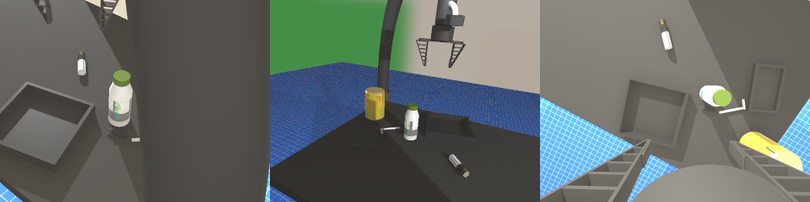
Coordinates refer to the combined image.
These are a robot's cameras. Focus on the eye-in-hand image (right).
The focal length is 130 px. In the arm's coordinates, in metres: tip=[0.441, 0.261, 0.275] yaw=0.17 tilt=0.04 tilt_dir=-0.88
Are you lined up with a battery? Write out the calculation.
Battery: at (665, 34)
Going straight down, the gripper lands at: (681, 105)
Offset right in the image ≈ -0.039 m
Offset up in the image ≈ 0.174 m
Image right, in the arm's axes = (cos(yaw), sin(yaw)) = (cos(0.17), sin(0.17)) = (0.986, 0.169)
Image up, in the arm's axes = (-sin(yaw), cos(yaw)) = (-0.169, 0.986)
Move = offset right · image right + offset up · image up = -0.039 · (0.986, 0.169) + 0.174 · (-0.169, 0.986) = (-0.068, 0.165) m
New position = tip + move = (0.441, 0.261) + (-0.068, 0.165) = (0.373, 0.426) m
Distance to move = √((-0.068)² + 0.165²) = 0.178 m
Lined up (within 0.02 m)? 0.178 ≥ 0.02, so no
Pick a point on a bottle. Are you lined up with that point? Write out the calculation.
Bottle: at (715, 95)
Going straight down, the gripper lands at: (681, 105)
Offset right in the image ≈ 0.056 m
Offset up in the image ≈ 0.037 m
Image right, in the arm's axes = (cos(yaw), sin(yaw)) = (cos(0.17), sin(0.17)) = (0.986, 0.169)
Image up, in the arm's axes = (-sin(yaw), cos(yaw)) = (-0.169, 0.986)
Move = offset right · image right + offset up · image up = 0.056 · (0.986, 0.169) + 0.037 · (-0.169, 0.986) = (0.049, 0.046) m
New position = tip + move = (0.441, 0.261) + (0.049, 0.046) = (0.490, 0.307) m
Distance to move = √(0.049² + 0.046²) = 0.067 m
Lined up (within 0.02 m)? 0.067 ≥ 0.02, so no
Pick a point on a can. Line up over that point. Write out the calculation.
Can: at (771, 149)
Going straight down, the gripper lands at: (681, 105)
Offset right in the image ≈ 0.179 m
Offset up in the image ≈ -0.074 m
Image right, in the arm's axes = (cos(yaw), sin(yaw)) = (cos(0.17), sin(0.17)) = (0.986, 0.169)
Image up, in the arm's axes = (-sin(yaw), cos(yaw)) = (-0.169, 0.986)
Move = offset right · image right + offset up · image up = 0.179 · (0.986, 0.169) + (-0.074) · (-0.169, 0.986) = (0.189, -0.043) m
New position = tip + move = (0.441, 0.261) + (0.189, -0.043) = (0.630, 0.218) m
Distance to move = √(0.189² + (-0.043)²) = 0.194 m
Lined up to begin with (within 0.02 m)? 0.194 ≥ 0.02, so no
